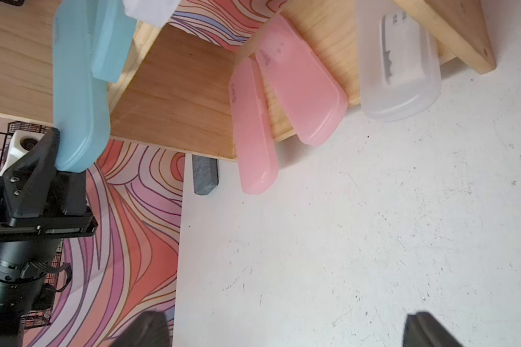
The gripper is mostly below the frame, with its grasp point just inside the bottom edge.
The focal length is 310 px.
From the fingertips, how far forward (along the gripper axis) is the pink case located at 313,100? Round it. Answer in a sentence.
In the pointing direction, the distance still to close between the jaws and the pink case located at 313,100 is 30 cm.
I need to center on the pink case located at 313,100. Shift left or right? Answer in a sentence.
Relative to the gripper, the pink case located at 313,100 is on the right.
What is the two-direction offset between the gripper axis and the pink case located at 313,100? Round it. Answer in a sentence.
To center the pink case located at 313,100 on the tool axis, the gripper moves 2 cm right and 3 cm down.
